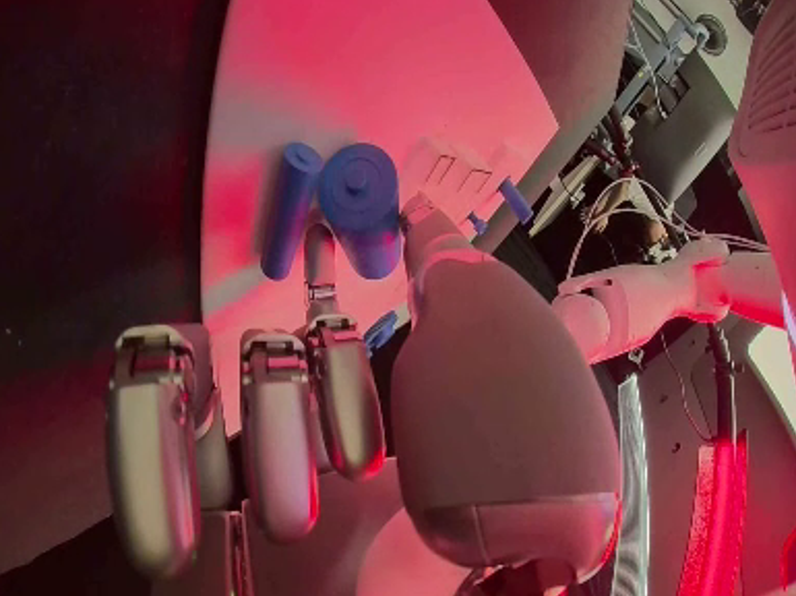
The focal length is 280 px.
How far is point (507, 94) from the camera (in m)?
0.160
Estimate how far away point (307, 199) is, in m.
0.095
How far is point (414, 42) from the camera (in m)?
0.091
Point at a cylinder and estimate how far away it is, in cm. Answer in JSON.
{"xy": [298, 168], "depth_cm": 8.5}
